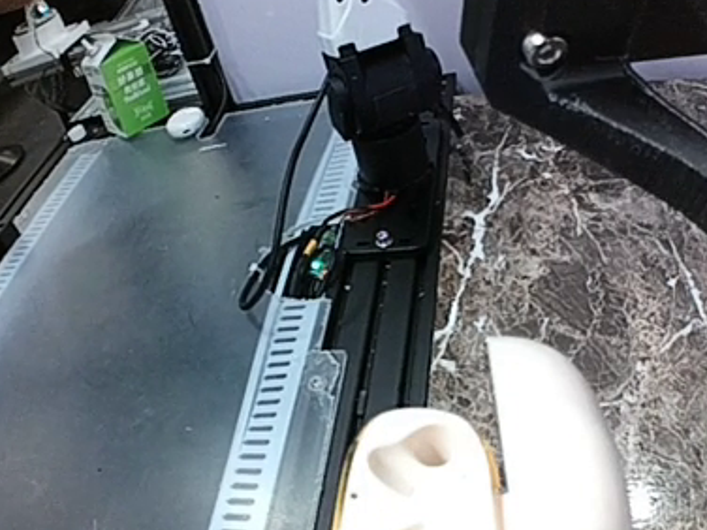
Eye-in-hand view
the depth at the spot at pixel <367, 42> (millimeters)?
457 mm.
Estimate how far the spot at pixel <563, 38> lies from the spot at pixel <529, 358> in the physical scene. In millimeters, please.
52 mm.
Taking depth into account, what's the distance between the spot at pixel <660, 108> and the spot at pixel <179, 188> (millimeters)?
631 mm.
